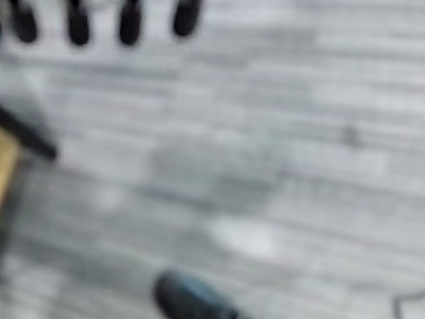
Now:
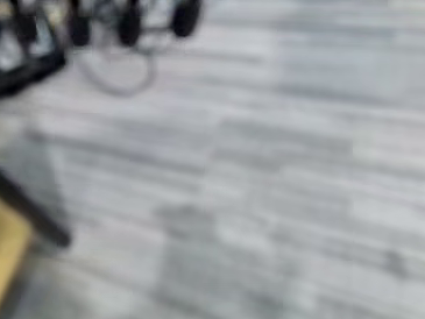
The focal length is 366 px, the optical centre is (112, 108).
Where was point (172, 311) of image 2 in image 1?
[154, 200]
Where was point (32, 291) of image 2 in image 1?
[28, 200]
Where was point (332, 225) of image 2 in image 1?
[295, 110]
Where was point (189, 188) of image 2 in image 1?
[163, 93]
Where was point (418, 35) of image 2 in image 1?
out of view
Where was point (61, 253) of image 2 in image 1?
[50, 164]
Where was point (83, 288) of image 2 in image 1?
[73, 191]
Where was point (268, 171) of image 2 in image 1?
[237, 69]
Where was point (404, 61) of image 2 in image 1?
out of view
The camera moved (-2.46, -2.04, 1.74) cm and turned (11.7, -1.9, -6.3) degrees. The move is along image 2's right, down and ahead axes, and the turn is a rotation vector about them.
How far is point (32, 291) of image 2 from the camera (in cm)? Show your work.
In image 1: (28, 200)
Lens distortion: small
Corrected for the turn = (28, 200) rotated by (-11.7, 1.9, 6.3) degrees = (21, 274)
Shift in y = 274 - 291 = -17 px
Pixels from centre = 274 - 108 = 166 px
Depth = (focal length * move down - pixels from centre * move ahead) / shift = (366 * (-2.04) - 166 * 1.74) / (-17) = (-746.64 - 288.84) / (-17) = -1035.48 / (-17) = 60.9 cm
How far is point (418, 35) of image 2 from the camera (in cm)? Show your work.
In image 1: out of view, so can't triangulate
Depth ≈ 77.2 cm
